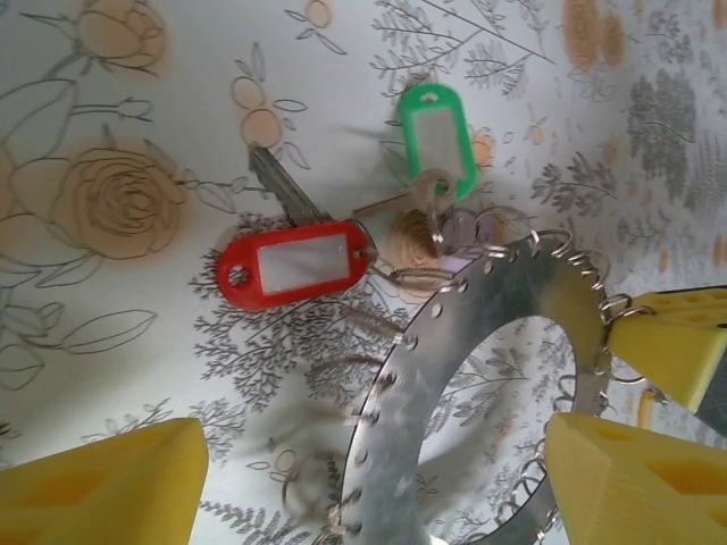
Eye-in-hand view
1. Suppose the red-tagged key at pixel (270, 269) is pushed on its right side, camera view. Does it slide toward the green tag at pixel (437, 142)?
no
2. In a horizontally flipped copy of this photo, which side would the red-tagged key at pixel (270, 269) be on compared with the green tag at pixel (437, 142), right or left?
right
